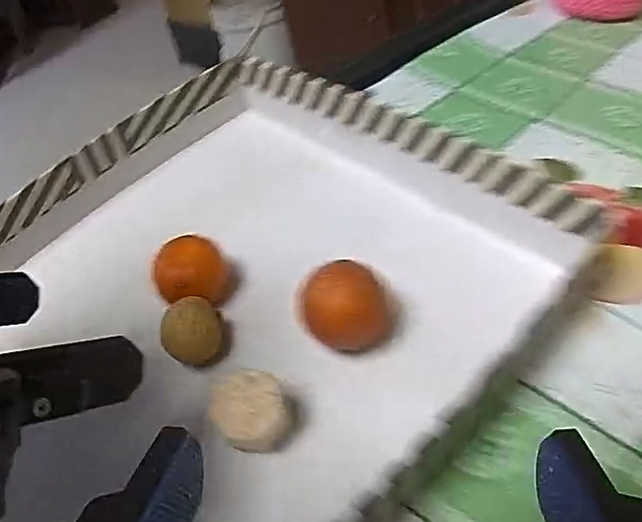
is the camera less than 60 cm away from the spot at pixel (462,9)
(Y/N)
Y
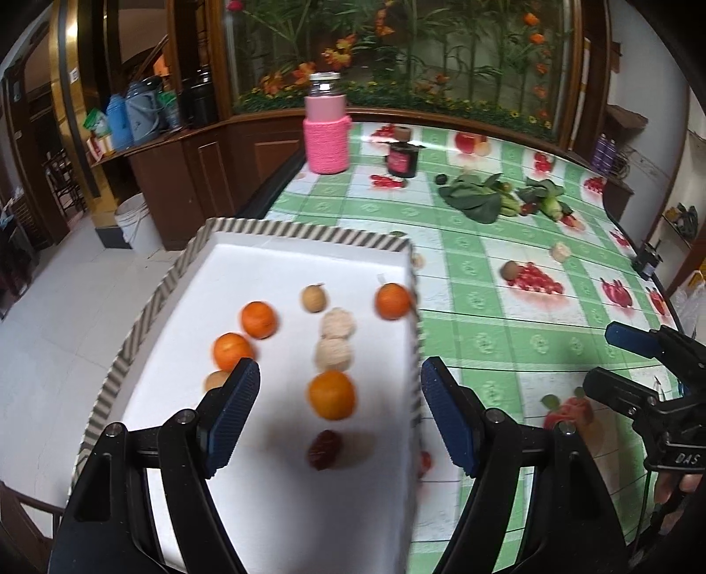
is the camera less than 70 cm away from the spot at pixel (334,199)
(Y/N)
Y
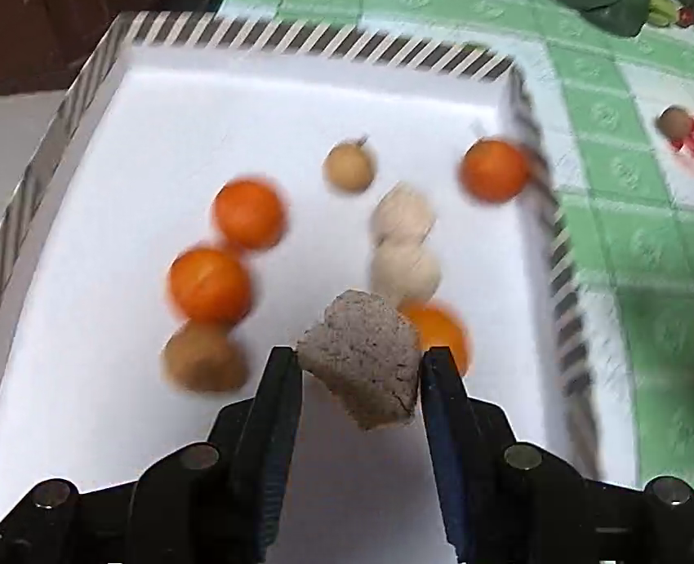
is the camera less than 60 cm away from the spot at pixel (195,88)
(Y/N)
Y
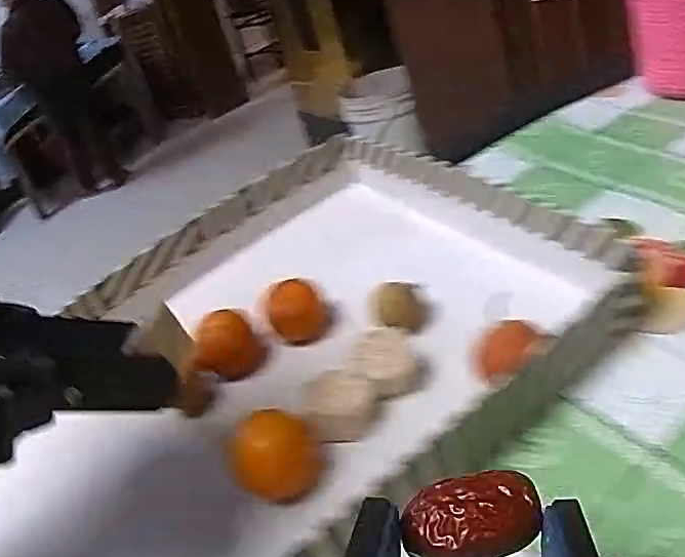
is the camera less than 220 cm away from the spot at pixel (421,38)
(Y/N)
Y
